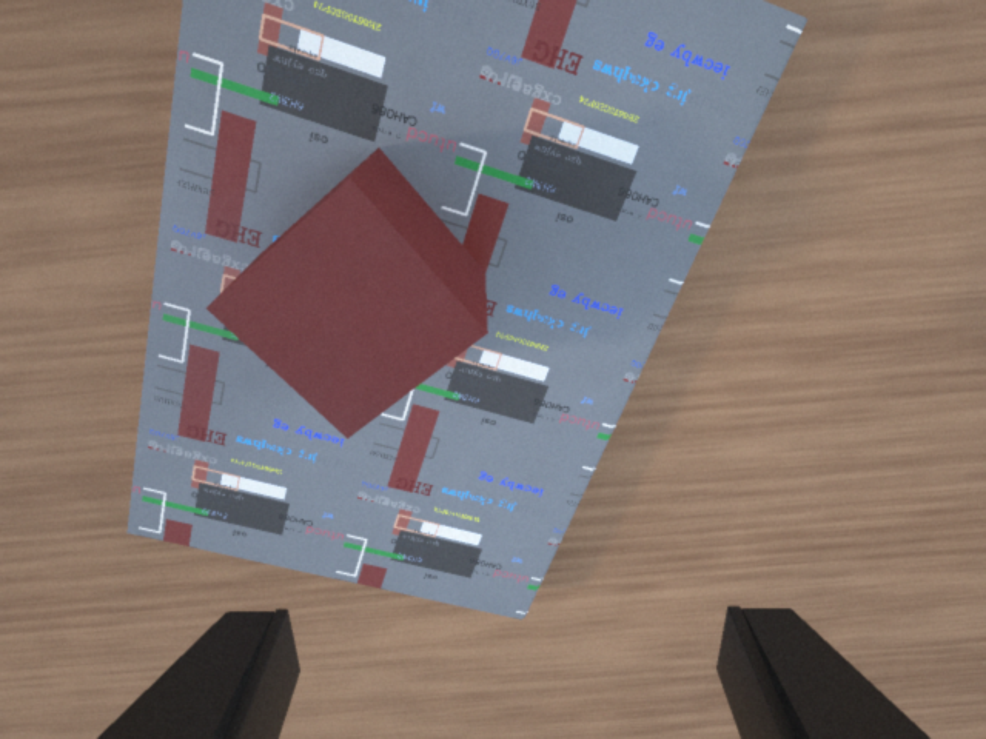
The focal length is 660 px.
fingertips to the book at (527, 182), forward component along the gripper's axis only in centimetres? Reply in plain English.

In the pointing direction, the distance still to close between the jaws and the book at (527, 182) is 9.2 cm.

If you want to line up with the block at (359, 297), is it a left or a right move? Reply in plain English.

Compared with the jaws, the block at (359, 297) is off to the left.

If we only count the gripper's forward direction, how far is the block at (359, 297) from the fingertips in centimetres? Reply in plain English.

The approach-axis offset between the TCP and the block at (359, 297) is 4.9 cm.

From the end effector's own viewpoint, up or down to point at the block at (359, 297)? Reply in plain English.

In image space, the end effector points at the block at (359, 297) after moving up.

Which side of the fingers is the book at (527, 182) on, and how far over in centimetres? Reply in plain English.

The lateral shift required before the jaws line up with the book at (527, 182) is 0.6 cm to the right.

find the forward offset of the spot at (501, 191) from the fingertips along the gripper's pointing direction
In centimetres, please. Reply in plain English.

Along the tool axis, the spot at (501, 191) sits beyond the tool tip by 9.2 cm.

